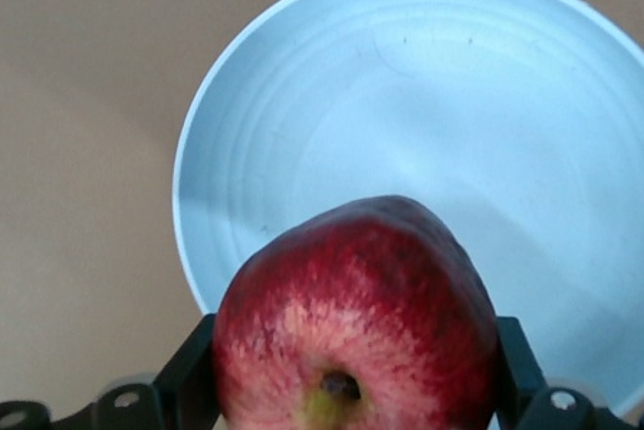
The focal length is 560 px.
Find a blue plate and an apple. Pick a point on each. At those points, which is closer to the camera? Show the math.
Blue plate: pixel (459, 87), depth ≈ 21.0 cm
Apple: pixel (354, 334), depth ≈ 11.8 cm
Compare the depths: 11.8 < 21.0
Closer to the camera: apple
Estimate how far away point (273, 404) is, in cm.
12.3
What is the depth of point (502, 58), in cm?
20.3
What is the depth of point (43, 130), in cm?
25.9
